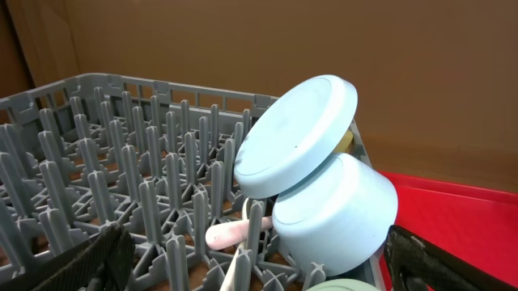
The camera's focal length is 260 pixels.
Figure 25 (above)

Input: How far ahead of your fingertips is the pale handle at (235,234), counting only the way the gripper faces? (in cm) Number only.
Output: 10.8
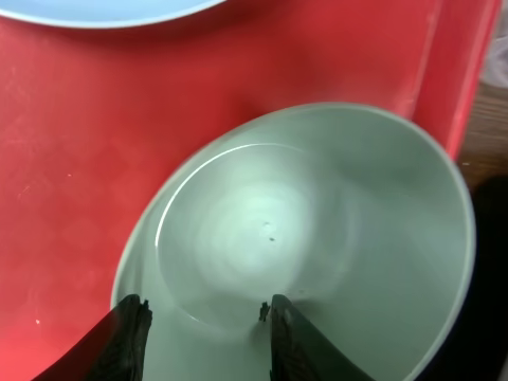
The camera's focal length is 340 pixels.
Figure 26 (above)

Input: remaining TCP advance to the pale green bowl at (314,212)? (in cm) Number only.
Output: 5.1
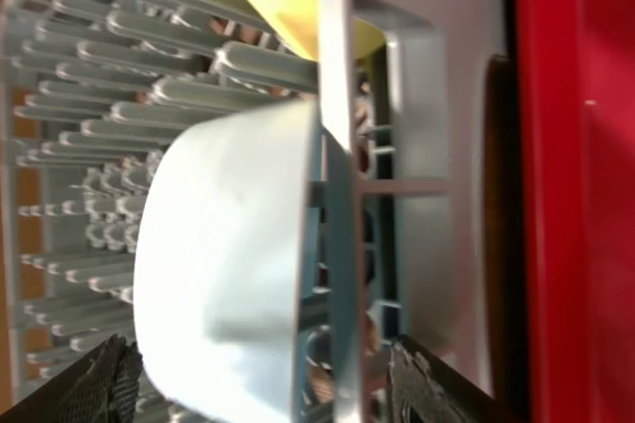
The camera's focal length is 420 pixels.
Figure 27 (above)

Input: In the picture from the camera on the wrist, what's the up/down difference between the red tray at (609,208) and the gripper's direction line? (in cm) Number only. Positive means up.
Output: 1.0
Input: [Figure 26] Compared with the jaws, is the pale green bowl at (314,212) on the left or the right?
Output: right
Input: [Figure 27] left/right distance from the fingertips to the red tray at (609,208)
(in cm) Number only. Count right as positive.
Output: 12.0
